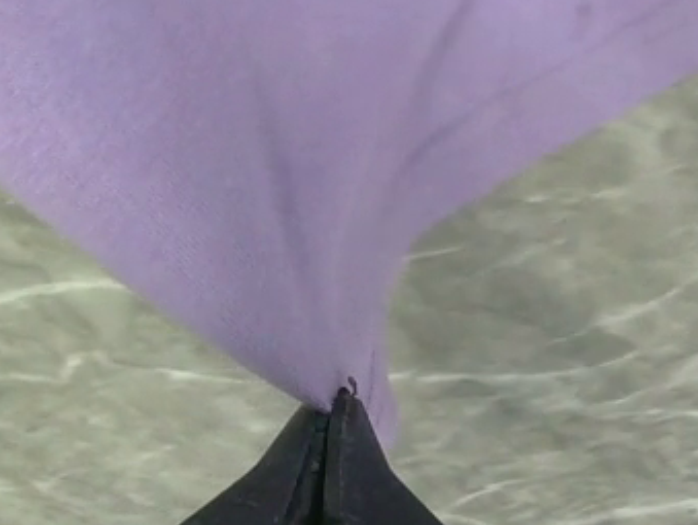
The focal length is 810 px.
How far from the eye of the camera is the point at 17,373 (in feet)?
0.706

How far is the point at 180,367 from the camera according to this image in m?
0.223

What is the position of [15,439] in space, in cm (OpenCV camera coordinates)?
(-9.6, 5.1, 23.1)

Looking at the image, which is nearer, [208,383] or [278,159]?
[278,159]

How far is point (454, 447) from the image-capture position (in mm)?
263

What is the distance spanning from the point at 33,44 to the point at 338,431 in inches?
3.95

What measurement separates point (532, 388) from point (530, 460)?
0.038 m

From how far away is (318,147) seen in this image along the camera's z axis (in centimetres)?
18.4

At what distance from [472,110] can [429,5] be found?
0.028 m

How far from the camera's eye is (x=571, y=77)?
185 mm

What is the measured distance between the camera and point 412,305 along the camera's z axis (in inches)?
8.70

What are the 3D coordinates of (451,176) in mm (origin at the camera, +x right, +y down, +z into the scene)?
(25, -21, 197)

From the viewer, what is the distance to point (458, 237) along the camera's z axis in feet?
0.686

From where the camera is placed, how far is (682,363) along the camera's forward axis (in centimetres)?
25.3

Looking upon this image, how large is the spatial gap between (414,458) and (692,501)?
0.403 feet

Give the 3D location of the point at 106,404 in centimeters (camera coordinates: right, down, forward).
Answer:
(-6.9, 4.0, 22.8)

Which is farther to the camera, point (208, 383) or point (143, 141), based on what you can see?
point (208, 383)

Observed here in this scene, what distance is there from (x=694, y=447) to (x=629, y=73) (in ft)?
0.518

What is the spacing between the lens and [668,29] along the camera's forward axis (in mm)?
181

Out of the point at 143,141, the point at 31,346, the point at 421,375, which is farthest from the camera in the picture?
the point at 421,375

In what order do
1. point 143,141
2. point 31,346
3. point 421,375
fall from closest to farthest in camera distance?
point 143,141
point 31,346
point 421,375

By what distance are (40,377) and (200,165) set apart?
81 millimetres

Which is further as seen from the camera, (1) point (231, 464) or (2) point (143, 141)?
(1) point (231, 464)
